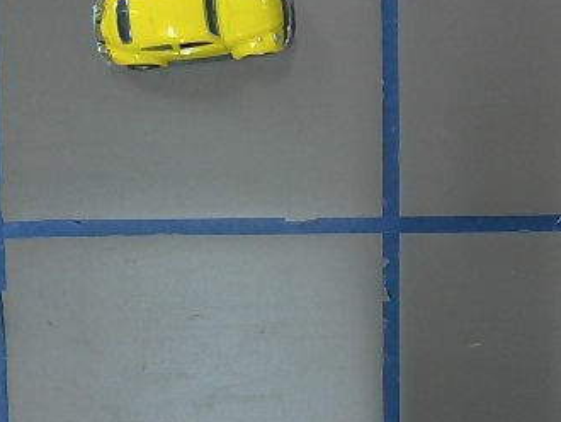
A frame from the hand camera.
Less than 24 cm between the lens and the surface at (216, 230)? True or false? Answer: false
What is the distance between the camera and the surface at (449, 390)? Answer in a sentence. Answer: Seen from the camera, the surface at (449, 390) lies at a depth of 47.6 cm.
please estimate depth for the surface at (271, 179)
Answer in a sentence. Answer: The range from the camera to the surface at (271, 179) is 48.2 cm.
